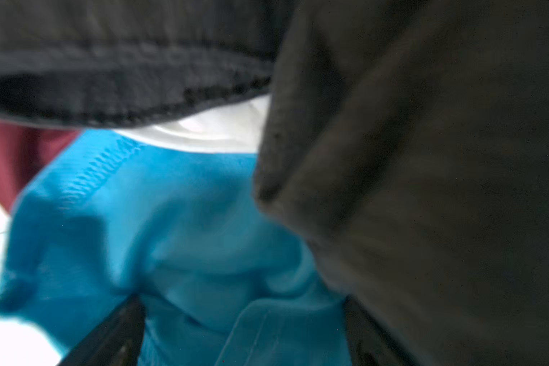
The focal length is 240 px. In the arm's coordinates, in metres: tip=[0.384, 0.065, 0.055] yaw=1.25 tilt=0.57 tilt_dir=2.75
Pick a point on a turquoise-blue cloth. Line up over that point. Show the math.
Turquoise-blue cloth: at (134, 217)
Going straight down, the gripper lands at: (240, 308)
Offset right in the picture ≈ -0.039 m
Offset up in the picture ≈ 0.034 m
Picture right, in the arm's axes = (cos(yaw), sin(yaw)) = (cos(1.25), sin(1.25)) = (0.315, 0.949)
Picture up, in the arm's axes = (-sin(yaw), cos(yaw)) = (-0.949, 0.315)
Move = offset right × picture right + offset up × picture up = -0.039 × (0.315, 0.949) + 0.034 × (-0.949, 0.315) = (-0.045, -0.026) m
Goal = tip + move = (0.384, 0.065) + (-0.045, -0.026) = (0.339, 0.039) m
Distance to move = √((-0.045)² + (-0.026)²) = 0.052 m
Lined up before the move (within 0.02 m)? 0.052 ≥ 0.02, so no
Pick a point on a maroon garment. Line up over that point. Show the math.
Maroon garment: at (1, 151)
Going straight down, the gripper lands at: (240, 308)
Offset right in the picture ≈ -0.092 m
Offset up in the picture ≈ 0.057 m
Picture right, in the arm's axes = (cos(yaw), sin(yaw)) = (cos(1.25), sin(1.25)) = (0.315, 0.949)
Picture up, in the arm's axes = (-sin(yaw), cos(yaw)) = (-0.949, 0.315)
Move = offset right × picture right + offset up × picture up = -0.092 × (0.315, 0.949) + 0.057 × (-0.949, 0.315) = (-0.083, -0.069) m
Goal = tip + move = (0.384, 0.065) + (-0.083, -0.069) = (0.301, -0.004) m
Distance to move = √((-0.083)² + (-0.069)²) = 0.108 m
Lined up before the move (within 0.02 m)? 0.108 ≥ 0.02, so no
